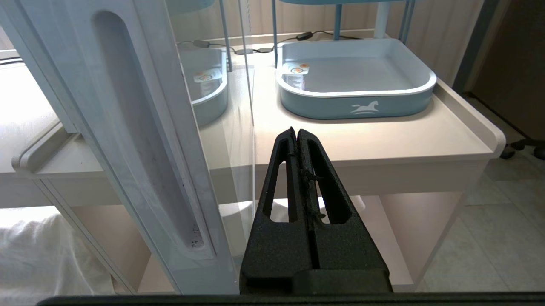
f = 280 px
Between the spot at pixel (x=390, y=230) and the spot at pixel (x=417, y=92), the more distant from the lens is the spot at pixel (x=390, y=230).
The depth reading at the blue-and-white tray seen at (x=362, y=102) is 55.2 centimeters.
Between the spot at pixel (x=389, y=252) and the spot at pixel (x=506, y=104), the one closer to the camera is the spot at pixel (x=389, y=252).
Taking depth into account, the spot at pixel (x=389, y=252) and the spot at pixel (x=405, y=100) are 53.1 centimeters apart.
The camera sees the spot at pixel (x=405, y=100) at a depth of 55.1 centimeters.
